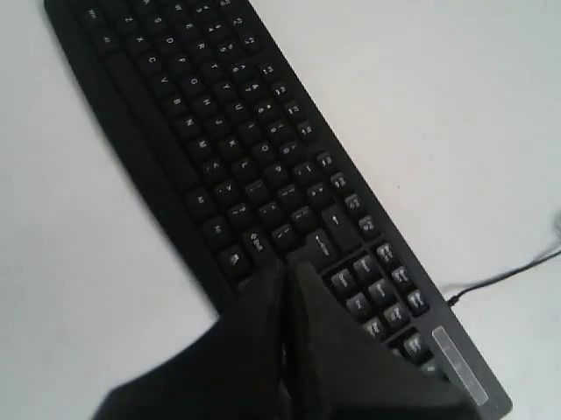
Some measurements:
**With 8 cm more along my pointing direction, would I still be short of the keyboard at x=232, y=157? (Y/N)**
Y

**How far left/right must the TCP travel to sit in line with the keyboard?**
left 3.3 cm

